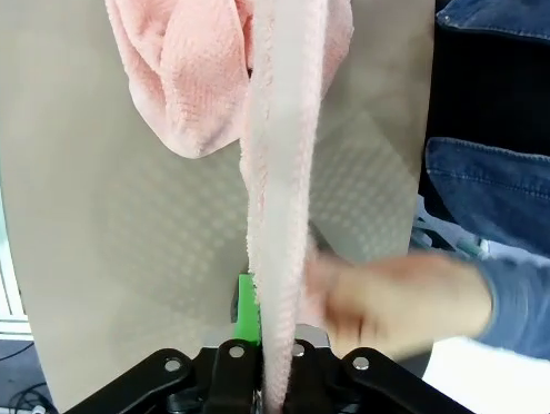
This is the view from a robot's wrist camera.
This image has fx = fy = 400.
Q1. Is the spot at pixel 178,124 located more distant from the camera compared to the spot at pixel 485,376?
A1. No.

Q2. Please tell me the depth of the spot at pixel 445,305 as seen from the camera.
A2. About 33.8cm.

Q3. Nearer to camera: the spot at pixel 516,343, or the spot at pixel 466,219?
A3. The spot at pixel 516,343.

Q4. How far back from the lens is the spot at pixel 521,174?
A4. About 39.4cm.

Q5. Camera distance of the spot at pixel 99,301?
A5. About 52.0cm.

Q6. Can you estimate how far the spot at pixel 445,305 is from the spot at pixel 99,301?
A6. About 44.3cm.

